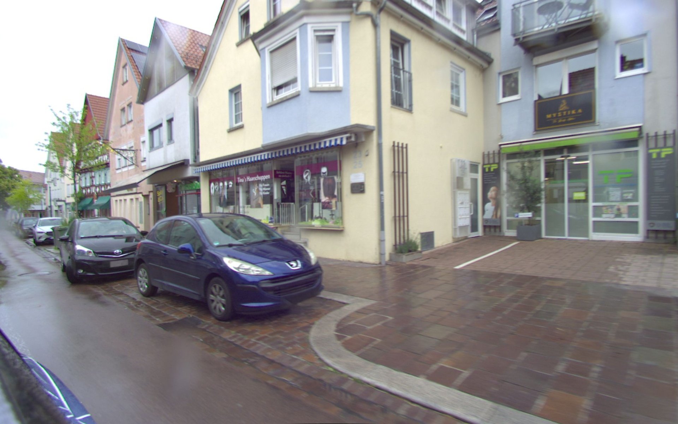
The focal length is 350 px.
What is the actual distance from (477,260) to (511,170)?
524 cm

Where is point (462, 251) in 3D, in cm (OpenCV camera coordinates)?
(355, 110, 973)

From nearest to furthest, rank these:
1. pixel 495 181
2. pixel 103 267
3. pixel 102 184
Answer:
pixel 103 267 → pixel 495 181 → pixel 102 184

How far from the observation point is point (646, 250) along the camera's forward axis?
28.0 ft

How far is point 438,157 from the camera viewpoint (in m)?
10.5

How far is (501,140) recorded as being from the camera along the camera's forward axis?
12367 millimetres

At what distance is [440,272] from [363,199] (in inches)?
136

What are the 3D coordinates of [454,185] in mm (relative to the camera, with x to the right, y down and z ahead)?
(3795, -772, 11056)

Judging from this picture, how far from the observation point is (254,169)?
13.2 m

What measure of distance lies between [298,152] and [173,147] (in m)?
10.6

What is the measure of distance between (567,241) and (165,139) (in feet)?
59.4

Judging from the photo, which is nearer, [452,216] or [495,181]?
[452,216]

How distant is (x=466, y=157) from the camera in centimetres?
1168

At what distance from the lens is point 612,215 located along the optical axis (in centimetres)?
1026

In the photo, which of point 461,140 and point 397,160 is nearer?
point 397,160

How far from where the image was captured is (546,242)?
1024 centimetres

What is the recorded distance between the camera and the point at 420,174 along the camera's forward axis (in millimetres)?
9770

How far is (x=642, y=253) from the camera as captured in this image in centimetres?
810

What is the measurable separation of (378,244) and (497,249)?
374 cm

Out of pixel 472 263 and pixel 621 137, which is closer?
pixel 472 263

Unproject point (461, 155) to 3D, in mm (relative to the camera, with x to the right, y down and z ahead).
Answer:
(4142, -1736, 11449)

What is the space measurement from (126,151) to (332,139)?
21567 millimetres

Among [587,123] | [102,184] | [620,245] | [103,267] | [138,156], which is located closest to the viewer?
[103,267]
